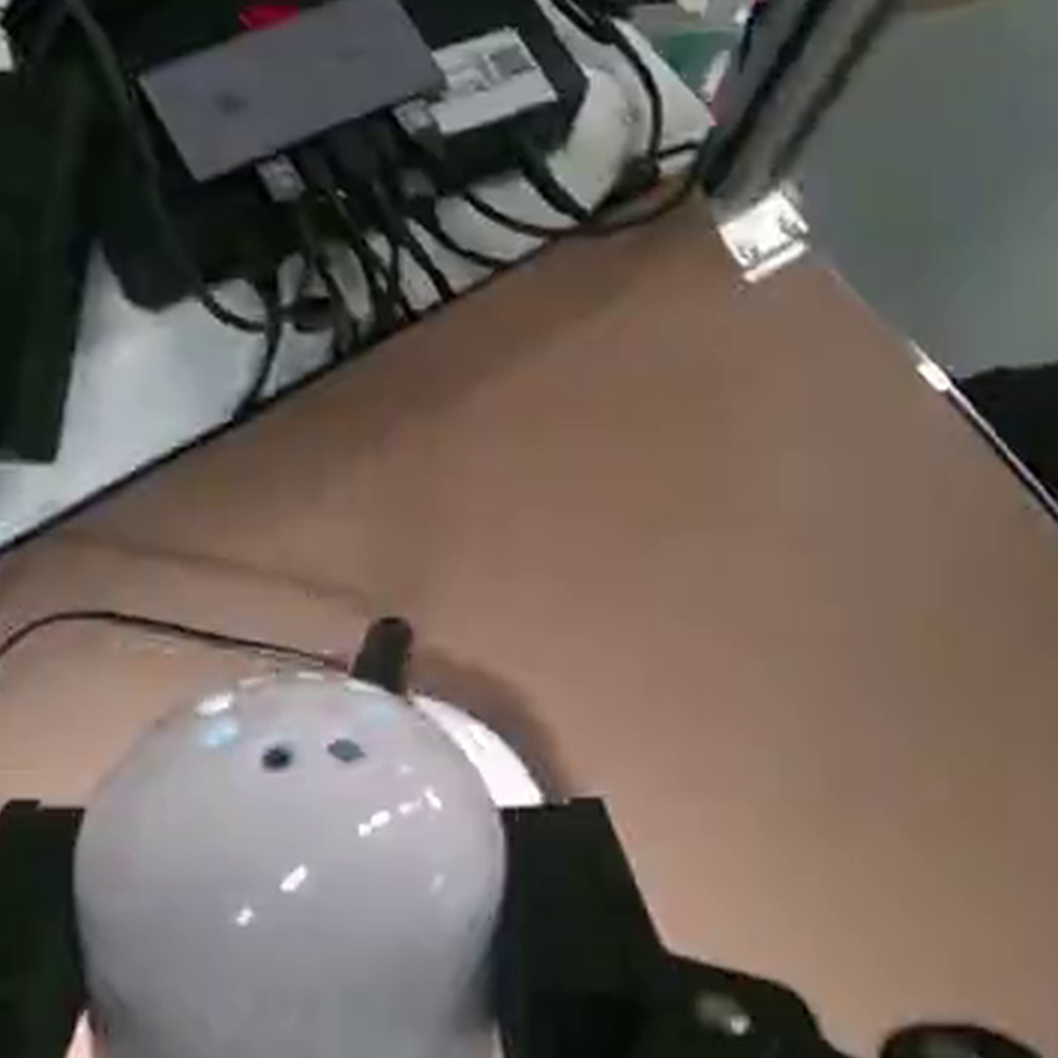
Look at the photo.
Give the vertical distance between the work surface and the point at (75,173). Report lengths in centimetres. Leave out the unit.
6.1

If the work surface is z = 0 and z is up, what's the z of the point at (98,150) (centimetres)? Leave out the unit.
5.2

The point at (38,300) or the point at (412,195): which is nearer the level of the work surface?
point at (412,195)

